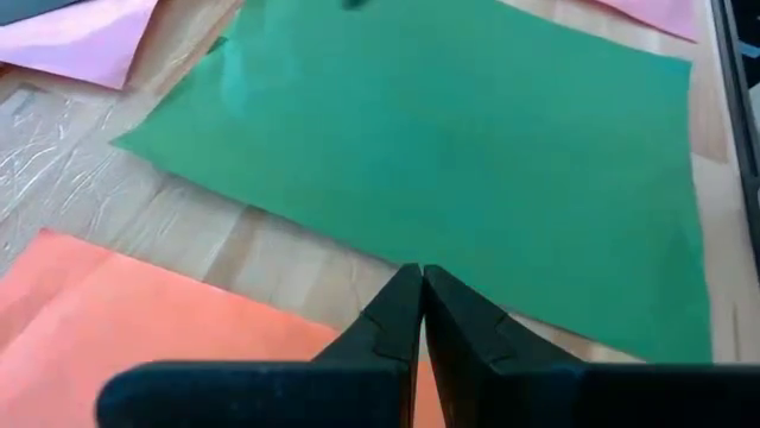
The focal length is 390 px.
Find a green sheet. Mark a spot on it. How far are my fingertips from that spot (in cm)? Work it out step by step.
Where the fingertips would meet: pixel (419, 284), depth ~ 11.0 cm
Green sheet: pixel (451, 142), depth ~ 22.5 cm
Ahead = object depth - fingertip depth = 22.5 - 11.0 = 11.5 cm
Right of the fingertips ~ 3.0 cm
Down from the fingertips ~ -6.3 cm
Straight-line distance = sqrt(ahead**2 + right**2 + down**2) = sqrt(11.5**2 + 3.0**2 + (-6.3)**2) = 13.5 cm
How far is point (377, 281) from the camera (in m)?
0.180
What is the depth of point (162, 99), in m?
0.204
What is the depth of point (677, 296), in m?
0.204
